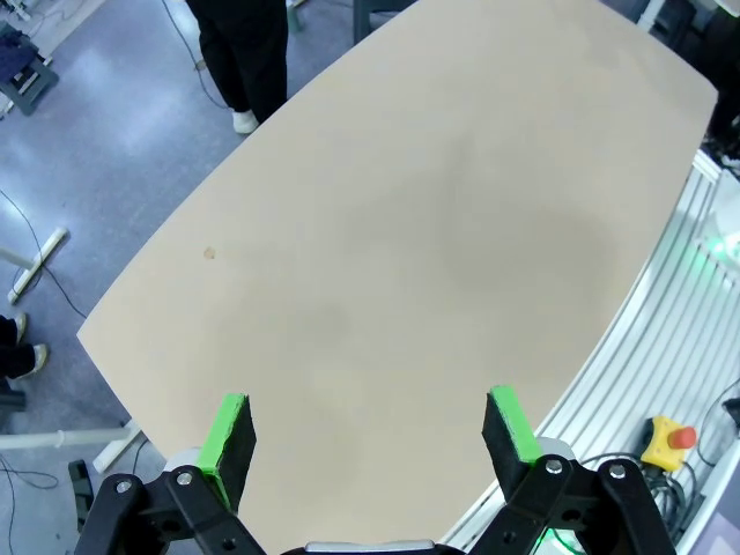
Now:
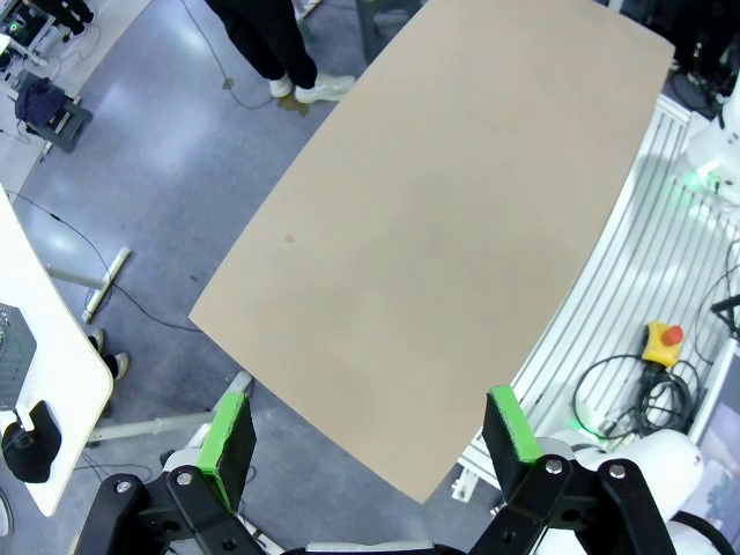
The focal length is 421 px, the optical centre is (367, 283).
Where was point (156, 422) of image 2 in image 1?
[58, 435]
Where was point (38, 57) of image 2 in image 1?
[24, 11]
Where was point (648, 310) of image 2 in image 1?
[653, 399]
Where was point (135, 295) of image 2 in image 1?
[64, 282]
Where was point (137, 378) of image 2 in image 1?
[53, 374]
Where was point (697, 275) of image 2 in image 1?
[711, 361]
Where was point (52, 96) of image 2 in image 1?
[22, 52]
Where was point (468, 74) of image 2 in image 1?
[478, 75]
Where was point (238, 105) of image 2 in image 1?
[203, 92]
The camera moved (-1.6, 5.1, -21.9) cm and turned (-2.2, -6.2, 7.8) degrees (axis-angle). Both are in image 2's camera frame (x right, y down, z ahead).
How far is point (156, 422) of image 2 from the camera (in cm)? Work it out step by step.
Match in image 1: (58, 435)
Lens distortion: too large to triangulate
Estimated depth ≈ 127.4 cm
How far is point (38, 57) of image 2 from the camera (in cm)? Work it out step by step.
Match in image 1: (24, 11)
Lens distortion: too large to triangulate
Estimated depth ≈ 274.8 cm
